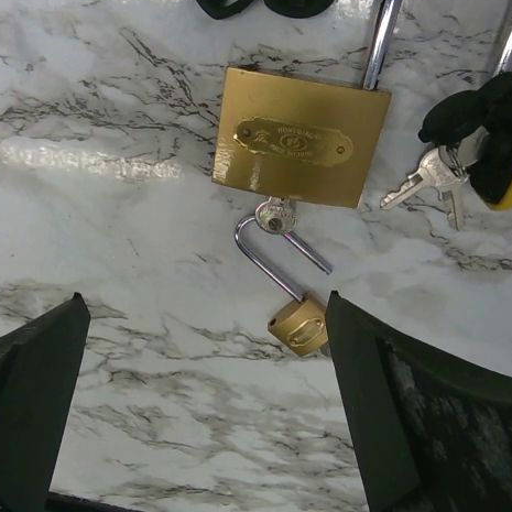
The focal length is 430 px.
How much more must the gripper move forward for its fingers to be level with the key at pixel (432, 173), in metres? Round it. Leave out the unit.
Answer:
0.07
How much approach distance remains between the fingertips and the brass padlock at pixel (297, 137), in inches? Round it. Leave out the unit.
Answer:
3
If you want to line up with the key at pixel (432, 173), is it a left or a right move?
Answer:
right
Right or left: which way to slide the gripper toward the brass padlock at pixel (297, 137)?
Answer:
right
